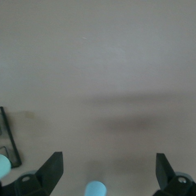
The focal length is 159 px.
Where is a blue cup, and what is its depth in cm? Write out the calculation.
Pixel: (95, 189)
Endpoints: (85, 188), (106, 188)
Span in pixels = 106 - 85 = 21 px
Actual span: about 7.3 cm
Depth = focal length * actual span / span in pixels = 159 * 7.3 / 21 = 55.3 cm
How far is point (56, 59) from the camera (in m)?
0.515
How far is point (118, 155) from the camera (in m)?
0.561
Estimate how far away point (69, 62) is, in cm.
51.5
